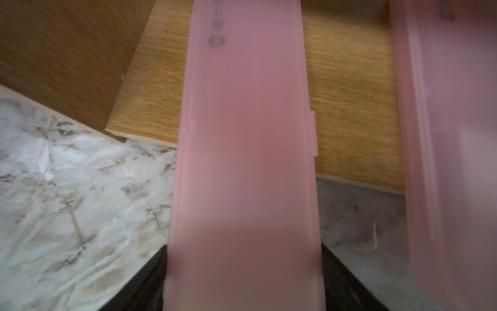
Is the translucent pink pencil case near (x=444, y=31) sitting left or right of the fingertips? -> right
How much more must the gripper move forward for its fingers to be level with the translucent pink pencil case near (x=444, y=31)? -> ~2.6 inches
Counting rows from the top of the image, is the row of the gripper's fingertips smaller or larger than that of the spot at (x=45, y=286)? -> smaller
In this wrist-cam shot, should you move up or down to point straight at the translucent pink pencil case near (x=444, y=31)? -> up
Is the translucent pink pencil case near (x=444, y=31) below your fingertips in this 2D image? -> no
